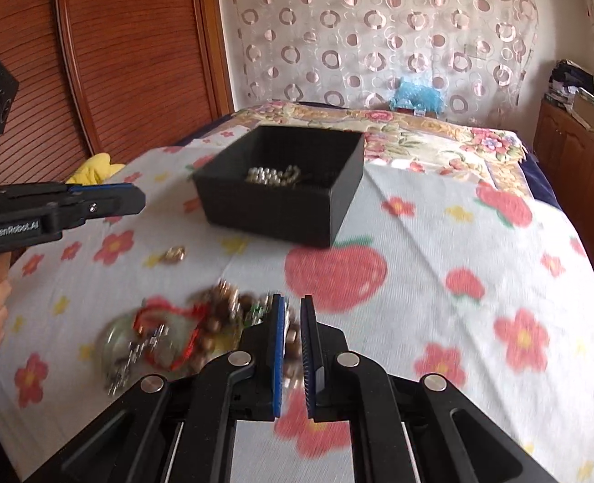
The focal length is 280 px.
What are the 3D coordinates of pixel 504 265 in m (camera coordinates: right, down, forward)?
(0.180, 0.022, 0.195)

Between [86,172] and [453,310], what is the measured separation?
75.1cm

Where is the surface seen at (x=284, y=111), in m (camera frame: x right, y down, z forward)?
(-0.061, -0.653, 1.312)

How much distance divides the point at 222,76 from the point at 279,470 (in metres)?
2.460

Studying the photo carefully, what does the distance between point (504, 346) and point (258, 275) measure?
0.634 ft

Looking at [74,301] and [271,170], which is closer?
[74,301]

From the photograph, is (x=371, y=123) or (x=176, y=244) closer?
(x=176, y=244)

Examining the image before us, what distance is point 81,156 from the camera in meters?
0.719

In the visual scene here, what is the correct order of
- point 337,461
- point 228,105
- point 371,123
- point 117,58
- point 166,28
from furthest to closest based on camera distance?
point 228,105 > point 371,123 > point 166,28 > point 117,58 > point 337,461

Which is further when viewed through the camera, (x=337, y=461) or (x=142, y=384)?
(x=337, y=461)

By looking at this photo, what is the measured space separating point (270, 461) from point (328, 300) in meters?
0.115

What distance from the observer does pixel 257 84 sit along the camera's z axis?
2.038m

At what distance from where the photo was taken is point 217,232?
0.259 m

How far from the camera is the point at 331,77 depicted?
1814 millimetres

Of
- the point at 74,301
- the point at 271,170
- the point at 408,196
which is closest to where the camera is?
the point at 74,301

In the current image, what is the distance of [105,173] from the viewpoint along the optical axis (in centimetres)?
56.2

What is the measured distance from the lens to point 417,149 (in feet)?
3.227

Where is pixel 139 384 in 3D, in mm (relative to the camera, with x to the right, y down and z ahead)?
(-44, 40, 62)

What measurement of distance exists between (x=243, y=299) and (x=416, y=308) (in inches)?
4.71

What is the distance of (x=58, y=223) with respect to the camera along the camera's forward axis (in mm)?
102

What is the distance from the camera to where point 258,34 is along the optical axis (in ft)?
5.695

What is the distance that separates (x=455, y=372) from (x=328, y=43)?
6.965 feet

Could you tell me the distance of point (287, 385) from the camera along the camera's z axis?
0.488 ft
